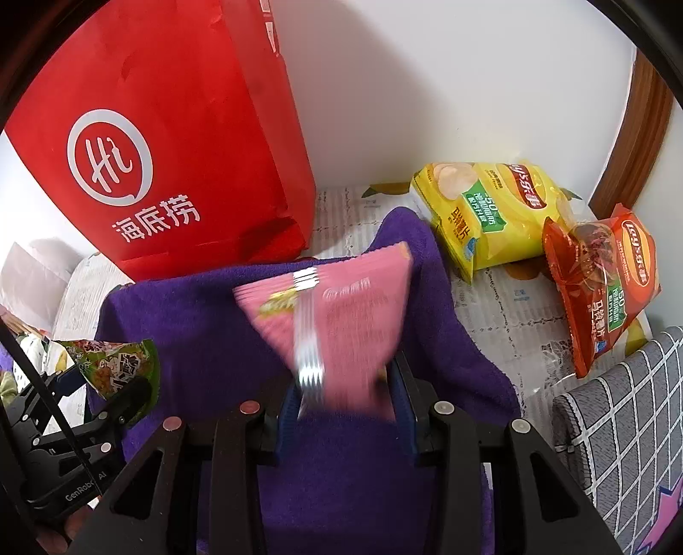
In this photo, of the pink packet at (337, 308) and the spot at (491, 281), the one closer to the camera is the pink packet at (337, 308).
The range from the camera to the spot at (410, 437) is 3 in.
The actual distance between the pink packet at (337, 308) and the spot at (515, 295) is close to 7 in.
Comparing the spot at (444, 361) with the spot at (424, 296), the object at greater depth is the spot at (424, 296).
